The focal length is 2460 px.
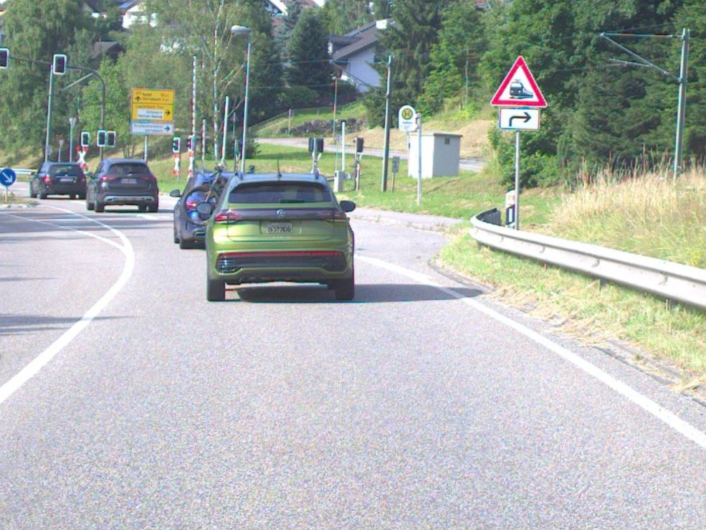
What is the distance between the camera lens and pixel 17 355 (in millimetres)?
19987

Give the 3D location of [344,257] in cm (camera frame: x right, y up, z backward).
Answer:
(-9, 8, -2713)

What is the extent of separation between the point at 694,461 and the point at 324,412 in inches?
127

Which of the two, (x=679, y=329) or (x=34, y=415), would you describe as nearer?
(x=34, y=415)

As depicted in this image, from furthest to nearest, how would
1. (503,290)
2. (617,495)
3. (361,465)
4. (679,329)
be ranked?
(503,290) > (679,329) > (361,465) > (617,495)

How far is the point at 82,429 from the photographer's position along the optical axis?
14.4 meters

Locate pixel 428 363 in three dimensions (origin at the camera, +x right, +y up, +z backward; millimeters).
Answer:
(585, -764, -19057)

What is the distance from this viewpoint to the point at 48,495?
11594 millimetres

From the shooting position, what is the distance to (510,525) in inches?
420

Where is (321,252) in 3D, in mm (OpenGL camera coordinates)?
(-347, 137, -27256)

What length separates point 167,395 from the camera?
16625mm

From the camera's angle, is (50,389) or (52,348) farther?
(52,348)

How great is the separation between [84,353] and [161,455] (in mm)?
6968

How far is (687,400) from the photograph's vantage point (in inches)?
639

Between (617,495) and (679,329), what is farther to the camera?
(679,329)

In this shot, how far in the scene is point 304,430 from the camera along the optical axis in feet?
47.1

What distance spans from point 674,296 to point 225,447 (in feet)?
32.5

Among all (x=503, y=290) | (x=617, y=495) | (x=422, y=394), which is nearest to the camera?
(x=617, y=495)

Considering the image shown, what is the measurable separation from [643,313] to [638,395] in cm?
541

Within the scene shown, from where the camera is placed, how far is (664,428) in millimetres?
14581

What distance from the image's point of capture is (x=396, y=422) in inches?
583

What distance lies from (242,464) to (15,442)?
1.65m

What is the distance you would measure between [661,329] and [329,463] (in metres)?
8.19
